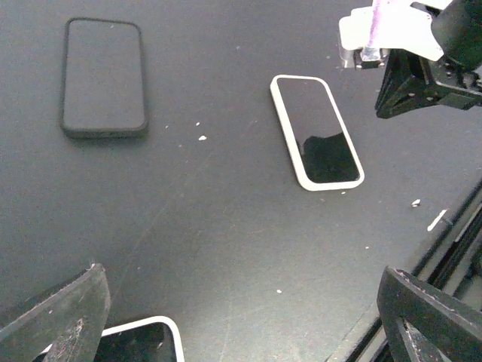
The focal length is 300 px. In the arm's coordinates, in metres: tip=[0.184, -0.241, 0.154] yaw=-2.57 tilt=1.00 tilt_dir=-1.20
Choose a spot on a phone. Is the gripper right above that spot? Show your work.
Phone: pixel (324, 154)
Where the gripper would land: (185, 322)
Offset right in the picture: about 0.132 m
Offset up in the picture: about 0.171 m
Picture right, in the arm's axes = (cos(yaw), sin(yaw)) = (cos(-2.57), sin(-2.57)) = (-0.841, -0.541)
Picture up, in the arm's axes = (-sin(yaw), cos(yaw)) = (0.541, -0.841)
Move = offset right * picture right + offset up * picture up = 0.132 * (-0.841, -0.541) + 0.171 * (0.541, -0.841) = (-0.019, -0.215) m
New position = tip + move = (0.184, -0.241) + (-0.019, -0.215) = (0.165, -0.456) m
Length of the move = sqrt((-0.019)^2 + (-0.215)^2) = 0.216 m
Lined up (within 0.02 m)? 0.216 >= 0.02, so no
